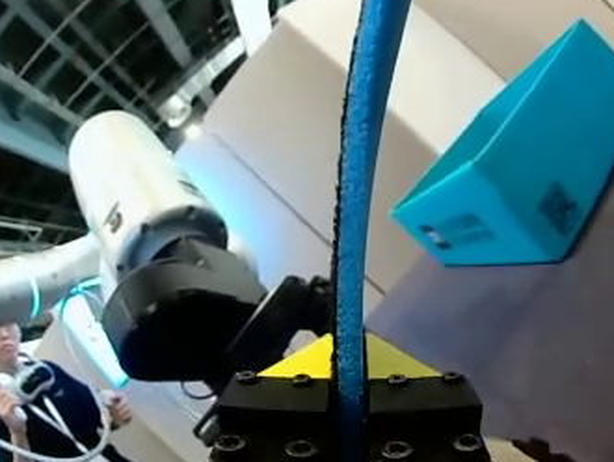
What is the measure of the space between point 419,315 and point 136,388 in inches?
71.45

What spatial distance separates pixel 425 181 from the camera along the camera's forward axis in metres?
0.704

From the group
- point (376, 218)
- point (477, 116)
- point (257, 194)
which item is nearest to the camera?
point (477, 116)

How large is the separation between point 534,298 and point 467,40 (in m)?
1.995

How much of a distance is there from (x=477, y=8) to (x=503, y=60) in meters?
0.330

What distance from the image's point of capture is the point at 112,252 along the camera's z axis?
0.824 feet

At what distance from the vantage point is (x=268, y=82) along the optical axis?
71.37 inches

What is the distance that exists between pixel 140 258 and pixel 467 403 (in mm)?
226

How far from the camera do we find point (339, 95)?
1.705m

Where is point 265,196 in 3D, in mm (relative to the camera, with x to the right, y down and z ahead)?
(-216, -174, 2006)

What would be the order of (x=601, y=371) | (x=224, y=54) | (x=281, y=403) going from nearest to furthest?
1. (x=281, y=403)
2. (x=601, y=371)
3. (x=224, y=54)

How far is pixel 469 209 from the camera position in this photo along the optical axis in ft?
1.359

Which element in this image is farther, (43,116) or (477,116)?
(43,116)

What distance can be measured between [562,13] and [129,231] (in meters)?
2.285

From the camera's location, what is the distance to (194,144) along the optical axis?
2034 millimetres

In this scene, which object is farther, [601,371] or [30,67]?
[30,67]

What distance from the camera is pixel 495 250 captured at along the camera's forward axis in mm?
446

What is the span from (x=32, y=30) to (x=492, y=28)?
4.883m

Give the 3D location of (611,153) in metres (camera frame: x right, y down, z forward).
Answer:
(0.347, -0.081, 0.344)

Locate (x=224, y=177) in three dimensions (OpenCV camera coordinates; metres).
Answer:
(-0.439, -0.272, 2.024)

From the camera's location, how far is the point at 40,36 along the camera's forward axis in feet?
11.803

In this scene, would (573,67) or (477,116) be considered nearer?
(573,67)

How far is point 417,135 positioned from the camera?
1.627 m
